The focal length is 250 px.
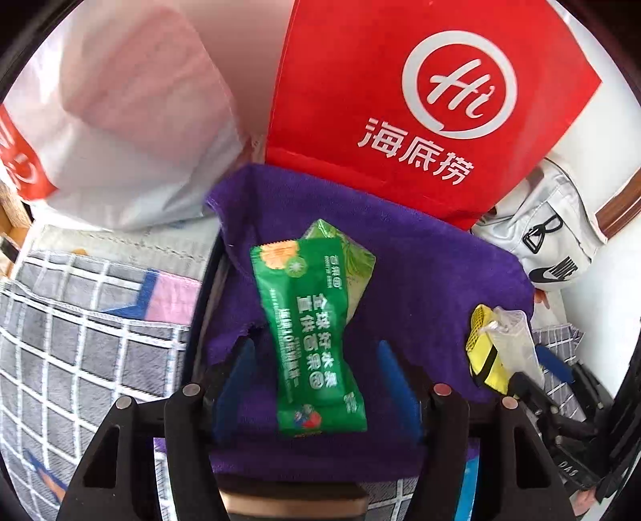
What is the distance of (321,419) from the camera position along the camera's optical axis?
0.137m

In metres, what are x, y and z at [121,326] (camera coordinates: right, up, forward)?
(-0.139, -0.034, 0.133)

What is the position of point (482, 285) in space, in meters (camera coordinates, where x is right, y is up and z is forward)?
(0.188, -0.008, 0.235)

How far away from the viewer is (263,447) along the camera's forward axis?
0.402ft

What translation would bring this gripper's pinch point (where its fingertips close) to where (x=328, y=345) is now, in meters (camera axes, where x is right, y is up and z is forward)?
(0.007, -0.005, 0.011)

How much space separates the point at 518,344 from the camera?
17.4 centimetres

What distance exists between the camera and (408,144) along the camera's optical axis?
151 mm

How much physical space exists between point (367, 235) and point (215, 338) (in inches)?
5.73

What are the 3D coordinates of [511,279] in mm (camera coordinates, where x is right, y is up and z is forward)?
(239, -1, 232)

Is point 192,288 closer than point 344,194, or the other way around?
point 192,288

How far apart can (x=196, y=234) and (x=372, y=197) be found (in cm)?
14.8

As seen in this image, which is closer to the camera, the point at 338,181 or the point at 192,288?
the point at 192,288

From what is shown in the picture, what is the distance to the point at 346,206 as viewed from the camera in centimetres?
19.4

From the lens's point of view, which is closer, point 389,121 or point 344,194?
point 389,121

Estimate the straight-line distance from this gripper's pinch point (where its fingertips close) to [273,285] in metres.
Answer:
0.040

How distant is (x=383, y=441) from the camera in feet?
0.480

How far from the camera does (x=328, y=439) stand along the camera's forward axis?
0.139 meters

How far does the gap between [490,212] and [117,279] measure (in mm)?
375

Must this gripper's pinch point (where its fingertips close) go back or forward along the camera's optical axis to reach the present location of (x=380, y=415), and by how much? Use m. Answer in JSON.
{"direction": "forward", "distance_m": 0.025}

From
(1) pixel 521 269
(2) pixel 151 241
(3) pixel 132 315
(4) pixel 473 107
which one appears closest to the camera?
(4) pixel 473 107

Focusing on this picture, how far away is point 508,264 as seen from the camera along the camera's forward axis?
23.2 cm

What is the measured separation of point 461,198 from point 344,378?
18.4 cm

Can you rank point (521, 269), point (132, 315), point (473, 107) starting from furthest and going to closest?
point (521, 269), point (132, 315), point (473, 107)

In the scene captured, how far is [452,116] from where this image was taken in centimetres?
12.1

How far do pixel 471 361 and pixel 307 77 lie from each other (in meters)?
0.254

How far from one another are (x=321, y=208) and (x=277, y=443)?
0.175 meters

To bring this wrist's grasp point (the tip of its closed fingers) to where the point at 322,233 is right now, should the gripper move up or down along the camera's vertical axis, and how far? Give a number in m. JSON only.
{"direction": "up", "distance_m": 0.067}
